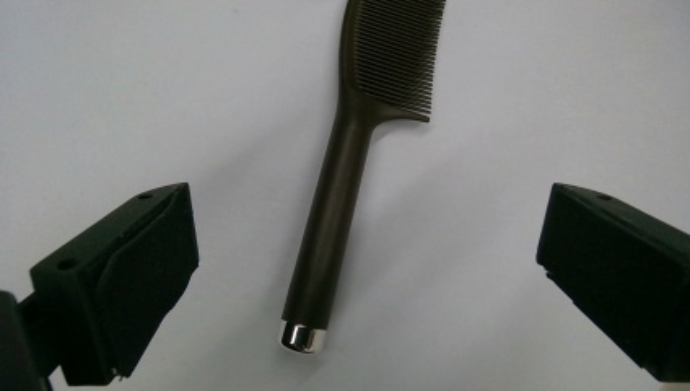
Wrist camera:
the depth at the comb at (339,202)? I'd estimate 15.1 centimeters.
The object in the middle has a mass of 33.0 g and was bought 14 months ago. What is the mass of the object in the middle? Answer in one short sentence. Its mass is 33.0 g.
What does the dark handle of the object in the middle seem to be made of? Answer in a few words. Dark plastic, it seems
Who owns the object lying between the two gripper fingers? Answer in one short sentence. I can't tell from the photo who owns it.
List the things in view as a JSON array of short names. ["comb", "left gripper finger", "right gripper finger", "white surface"]
